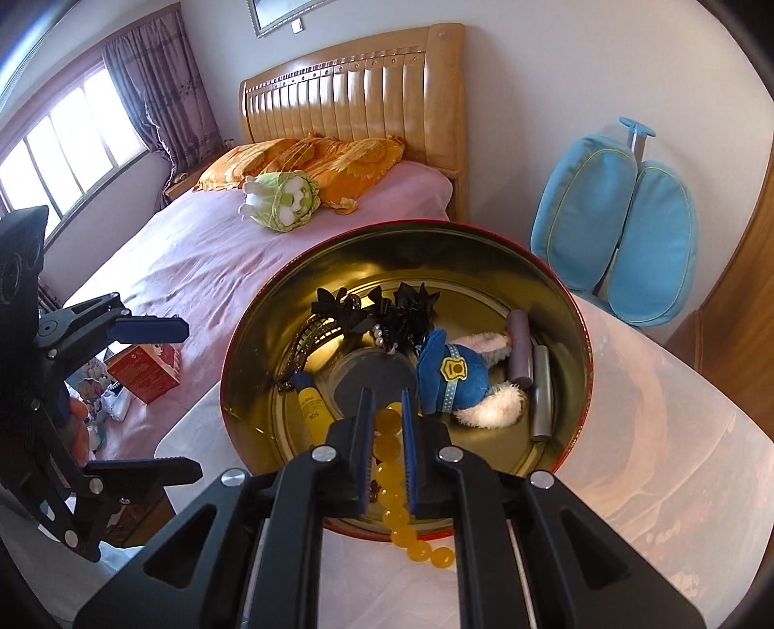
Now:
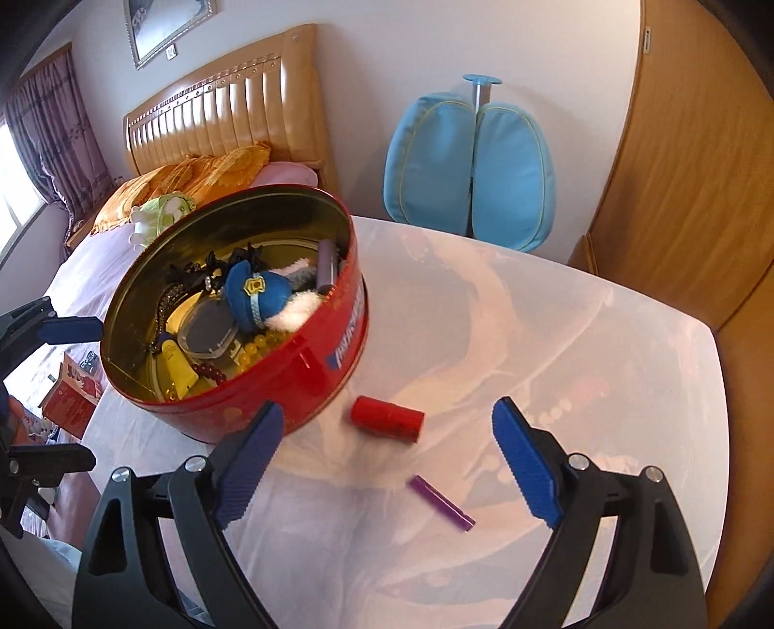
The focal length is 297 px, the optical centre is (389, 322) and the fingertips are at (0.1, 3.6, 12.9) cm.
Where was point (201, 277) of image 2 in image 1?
[367, 323]
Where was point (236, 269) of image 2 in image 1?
[432, 340]
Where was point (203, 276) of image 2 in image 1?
[370, 323]
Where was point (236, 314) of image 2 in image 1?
[425, 397]
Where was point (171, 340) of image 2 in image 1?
[314, 388]
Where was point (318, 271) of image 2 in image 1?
[514, 353]
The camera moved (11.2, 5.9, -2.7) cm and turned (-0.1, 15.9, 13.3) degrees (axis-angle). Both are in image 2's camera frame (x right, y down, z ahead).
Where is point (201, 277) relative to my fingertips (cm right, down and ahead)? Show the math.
In image 1: (367, 323)
Lens distortion: too large to triangulate
Depth: about 26.6 cm
Right of the camera: about -19.8 cm
Down from the camera: about -4.8 cm
Offset = (right, down, depth) - fingertips = (-19.8, -4.8, 26.6) - (0.1, 3.6, 12.9) = (-19.9, -8.4, 13.7) cm
Between the fingers? no
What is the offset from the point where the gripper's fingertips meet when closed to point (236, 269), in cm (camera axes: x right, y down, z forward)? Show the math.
In image 1: (432, 340)
Lens distortion: too large to triangulate
Depth: about 23.6 cm
Right of the camera: about -13.6 cm
Down from the camera: about -4.8 cm
Offset = (right, down, depth) - fingertips = (-13.6, -4.8, 23.6) - (0.1, 3.6, 12.9) = (-13.7, -8.4, 10.7) cm
Between the fingers? no
